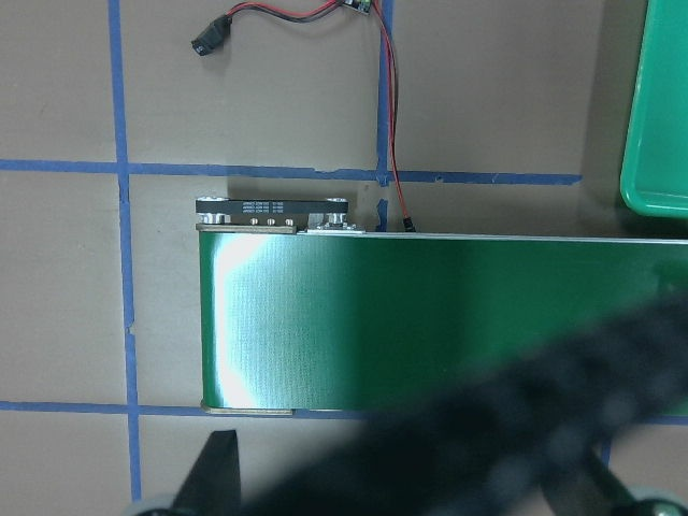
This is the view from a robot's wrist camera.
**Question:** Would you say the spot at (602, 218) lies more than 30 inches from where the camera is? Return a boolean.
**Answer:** False

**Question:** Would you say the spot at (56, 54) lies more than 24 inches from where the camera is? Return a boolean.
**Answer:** False

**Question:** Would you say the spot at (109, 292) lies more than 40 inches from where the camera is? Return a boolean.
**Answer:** False

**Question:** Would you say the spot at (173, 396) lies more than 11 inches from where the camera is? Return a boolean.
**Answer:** True

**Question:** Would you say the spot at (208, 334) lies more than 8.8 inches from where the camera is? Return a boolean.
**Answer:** True

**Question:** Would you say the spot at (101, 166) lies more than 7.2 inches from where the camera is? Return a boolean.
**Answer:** True

